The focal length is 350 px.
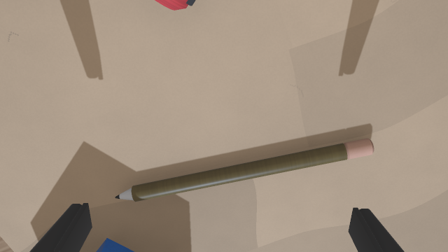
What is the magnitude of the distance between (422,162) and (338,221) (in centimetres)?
5.4

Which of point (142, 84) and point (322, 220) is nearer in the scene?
point (142, 84)

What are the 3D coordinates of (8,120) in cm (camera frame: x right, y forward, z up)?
(-10.2, 16.2, 0.2)

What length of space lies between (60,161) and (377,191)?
16.5cm

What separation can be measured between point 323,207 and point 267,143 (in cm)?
5.1

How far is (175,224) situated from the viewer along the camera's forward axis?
19.1 centimetres

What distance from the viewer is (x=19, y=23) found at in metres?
0.14

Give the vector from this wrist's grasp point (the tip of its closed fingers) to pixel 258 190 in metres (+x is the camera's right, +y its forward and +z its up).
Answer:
(0.020, 0.048, 0.002)

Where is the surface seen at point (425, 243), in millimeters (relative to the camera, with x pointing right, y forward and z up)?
(117, 201, -68)

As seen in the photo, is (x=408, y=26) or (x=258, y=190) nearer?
(x=408, y=26)

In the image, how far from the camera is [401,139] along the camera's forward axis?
17.1 cm

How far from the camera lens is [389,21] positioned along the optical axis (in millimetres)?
147

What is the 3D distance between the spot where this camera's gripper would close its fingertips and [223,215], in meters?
0.06

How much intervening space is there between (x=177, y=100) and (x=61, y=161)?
68 millimetres

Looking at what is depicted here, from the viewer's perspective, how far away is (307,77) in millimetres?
157

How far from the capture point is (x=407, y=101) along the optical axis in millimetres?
163

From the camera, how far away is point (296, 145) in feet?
0.56

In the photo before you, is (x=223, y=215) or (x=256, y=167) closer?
(x=256, y=167)

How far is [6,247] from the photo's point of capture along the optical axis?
0.641 ft

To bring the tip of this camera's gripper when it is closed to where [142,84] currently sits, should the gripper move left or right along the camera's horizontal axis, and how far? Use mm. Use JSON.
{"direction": "left", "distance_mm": 36}

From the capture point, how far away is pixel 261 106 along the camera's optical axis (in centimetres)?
16.2

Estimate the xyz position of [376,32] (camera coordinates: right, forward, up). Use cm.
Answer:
(6.6, 14.9, 4.0)

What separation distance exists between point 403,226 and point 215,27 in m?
0.15

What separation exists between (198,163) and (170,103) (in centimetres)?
3.5
